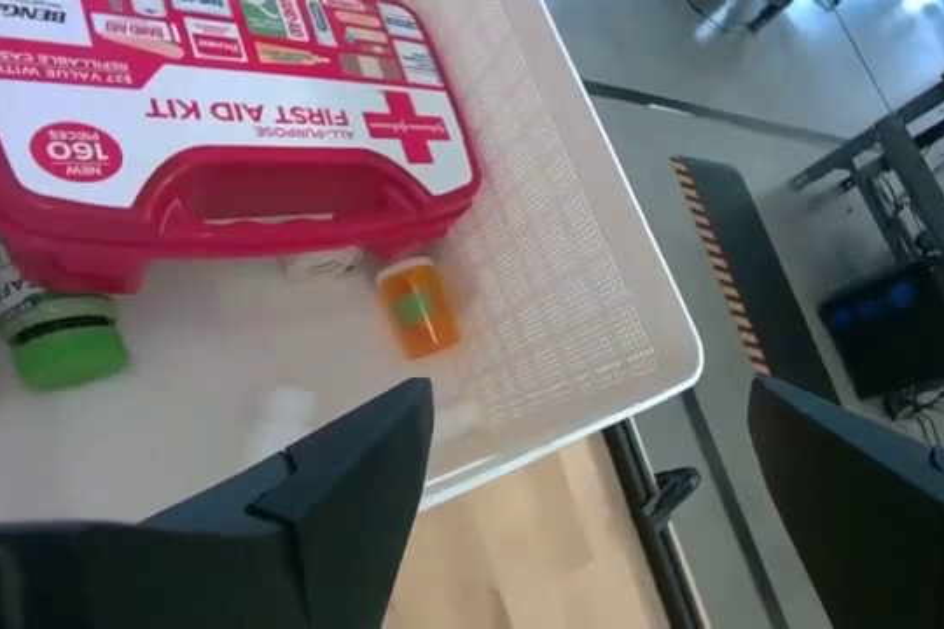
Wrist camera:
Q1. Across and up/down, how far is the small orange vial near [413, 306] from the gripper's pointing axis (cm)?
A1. left: 10 centimetres; down: 7 centimetres

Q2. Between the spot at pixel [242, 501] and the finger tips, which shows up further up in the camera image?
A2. the finger tips

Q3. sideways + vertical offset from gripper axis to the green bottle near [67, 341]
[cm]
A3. left: 25 centimetres; down: 5 centimetres

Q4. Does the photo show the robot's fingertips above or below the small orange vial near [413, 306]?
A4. below

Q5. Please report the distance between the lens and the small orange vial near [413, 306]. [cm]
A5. approx. 38 centimetres

